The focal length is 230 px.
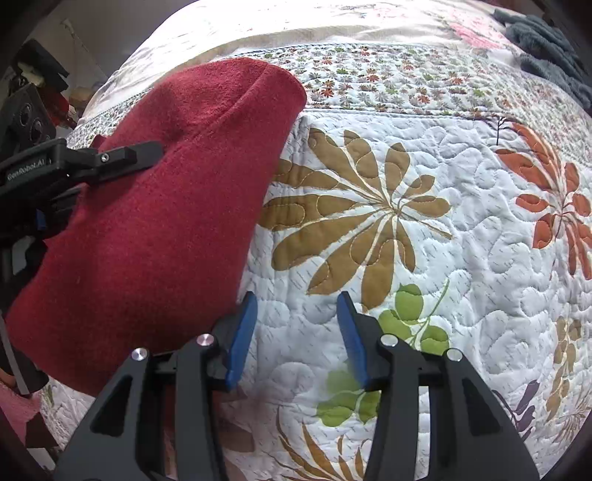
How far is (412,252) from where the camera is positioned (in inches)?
5.12

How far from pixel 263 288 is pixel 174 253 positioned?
59 mm

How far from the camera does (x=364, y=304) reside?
124 mm

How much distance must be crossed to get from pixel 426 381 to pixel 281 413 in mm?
90

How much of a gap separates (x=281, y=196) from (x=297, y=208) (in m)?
0.016

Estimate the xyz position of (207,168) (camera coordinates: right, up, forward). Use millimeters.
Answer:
(-48, 40, 111)

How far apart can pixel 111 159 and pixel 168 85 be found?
0.073 metres

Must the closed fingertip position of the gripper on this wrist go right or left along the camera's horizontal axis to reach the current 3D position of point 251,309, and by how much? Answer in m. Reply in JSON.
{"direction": "left", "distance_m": 0.024}

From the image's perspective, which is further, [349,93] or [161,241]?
[349,93]

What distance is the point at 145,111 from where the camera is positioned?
115 millimetres

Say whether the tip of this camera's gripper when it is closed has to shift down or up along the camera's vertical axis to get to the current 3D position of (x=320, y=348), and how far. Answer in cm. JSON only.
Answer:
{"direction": "down", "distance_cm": 2.4}

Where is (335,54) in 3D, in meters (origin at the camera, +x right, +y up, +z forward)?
(0.049, 0.244, 0.215)

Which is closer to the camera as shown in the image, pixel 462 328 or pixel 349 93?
pixel 462 328

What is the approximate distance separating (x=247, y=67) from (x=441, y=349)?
0.230 metres

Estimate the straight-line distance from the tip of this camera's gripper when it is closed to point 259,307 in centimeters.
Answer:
2.4

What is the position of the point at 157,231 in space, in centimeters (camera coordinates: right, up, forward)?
(-6.8, 0.5, 9.5)

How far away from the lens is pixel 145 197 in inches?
3.87

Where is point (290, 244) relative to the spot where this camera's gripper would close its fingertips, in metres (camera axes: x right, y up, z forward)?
(-0.005, 0.036, 0.014)

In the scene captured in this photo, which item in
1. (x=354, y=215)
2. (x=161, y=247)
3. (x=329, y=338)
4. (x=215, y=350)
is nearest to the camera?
(x=215, y=350)

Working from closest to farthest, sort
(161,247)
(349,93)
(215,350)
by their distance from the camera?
1. (215,350)
2. (161,247)
3. (349,93)

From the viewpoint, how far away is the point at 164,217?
0.098 m

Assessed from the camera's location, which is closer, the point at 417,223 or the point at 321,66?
the point at 417,223

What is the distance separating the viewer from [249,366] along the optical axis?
122mm

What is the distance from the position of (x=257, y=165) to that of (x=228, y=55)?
300 millimetres

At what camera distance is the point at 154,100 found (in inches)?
4.56

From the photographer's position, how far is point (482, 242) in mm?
116

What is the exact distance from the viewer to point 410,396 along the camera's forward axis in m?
0.049
